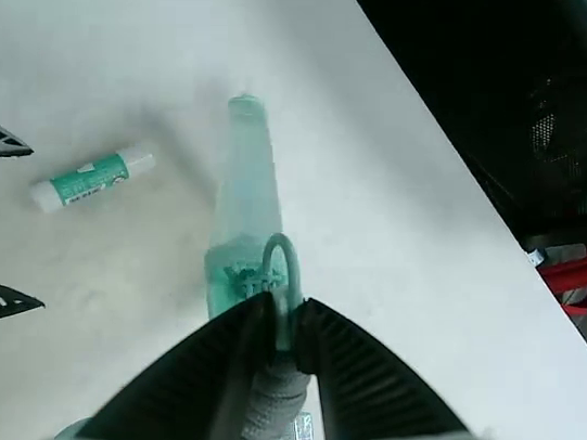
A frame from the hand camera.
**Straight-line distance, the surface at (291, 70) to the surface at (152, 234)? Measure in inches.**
7.7 in.

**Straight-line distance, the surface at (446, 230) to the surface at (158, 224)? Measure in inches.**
10.7 in.

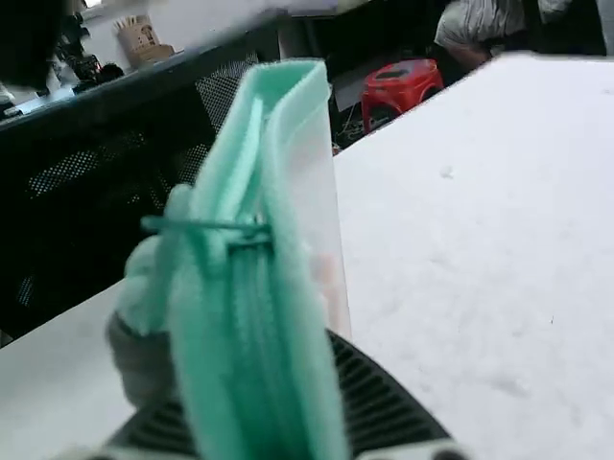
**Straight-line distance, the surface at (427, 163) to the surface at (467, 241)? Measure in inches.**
5.3 in.

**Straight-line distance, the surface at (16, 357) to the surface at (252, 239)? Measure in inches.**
16.4 in.

